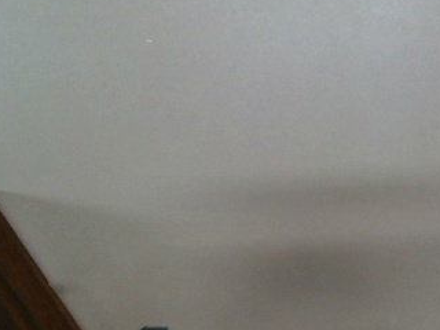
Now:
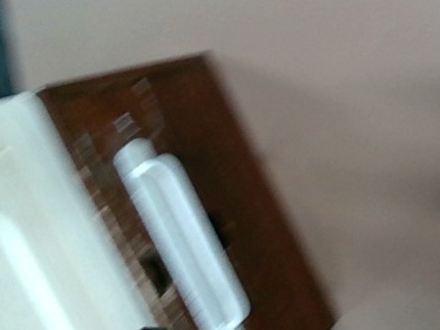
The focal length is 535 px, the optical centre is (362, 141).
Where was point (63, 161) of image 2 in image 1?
out of view
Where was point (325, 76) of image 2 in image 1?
[120, 196]
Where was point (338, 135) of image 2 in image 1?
[141, 252]
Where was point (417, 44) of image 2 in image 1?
[208, 156]
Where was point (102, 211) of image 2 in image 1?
out of view
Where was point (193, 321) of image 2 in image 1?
out of view
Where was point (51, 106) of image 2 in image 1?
out of view
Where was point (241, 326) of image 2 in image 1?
out of view
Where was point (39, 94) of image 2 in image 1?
out of view
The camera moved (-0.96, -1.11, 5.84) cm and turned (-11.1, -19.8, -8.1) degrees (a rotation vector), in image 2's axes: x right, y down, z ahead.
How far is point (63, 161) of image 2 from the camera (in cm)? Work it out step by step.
In image 1: out of view, so can't triangulate
Depth ≈ 42.5 cm
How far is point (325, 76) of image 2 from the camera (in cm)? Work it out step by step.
In image 1: (120, 196)
Lens distortion: small
Corrected for the turn = (120, 196) rotated by (11.1, 19.8, 8.1) degrees = (321, 72)
Disparity in x = 321 - 325 = -4 px, too small to triangulate
Depth ≈ 55.2 cm
